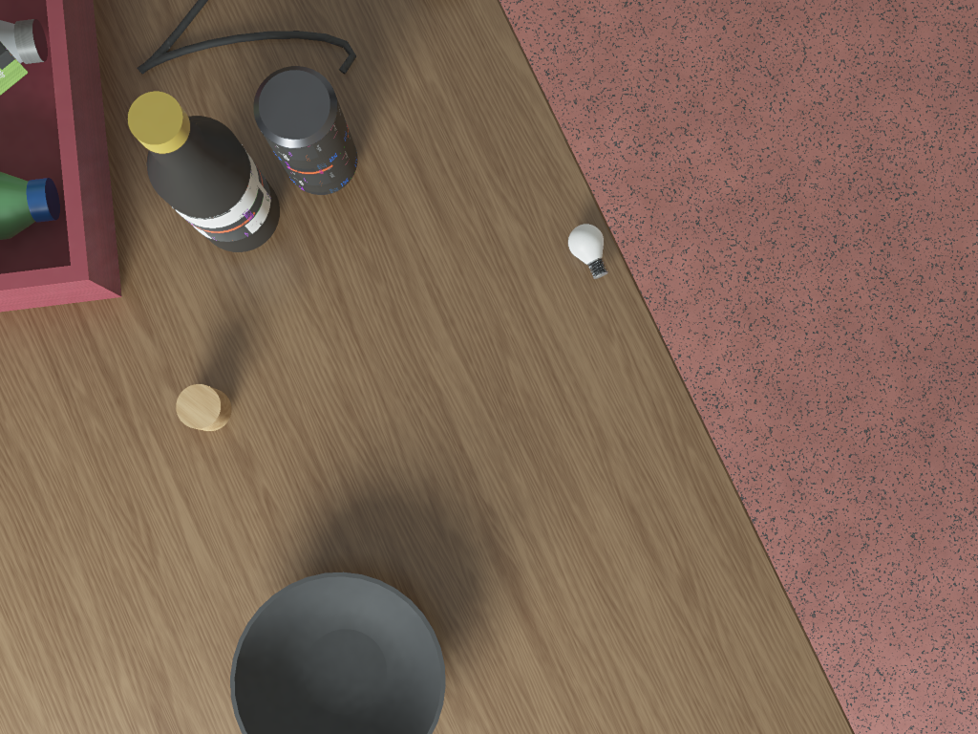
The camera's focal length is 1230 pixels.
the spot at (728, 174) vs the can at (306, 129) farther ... spot at (728, 174)
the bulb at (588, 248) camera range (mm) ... 875
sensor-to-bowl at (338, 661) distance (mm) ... 866
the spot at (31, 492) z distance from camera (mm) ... 881
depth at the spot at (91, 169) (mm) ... 857
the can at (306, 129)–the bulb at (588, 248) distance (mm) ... 223
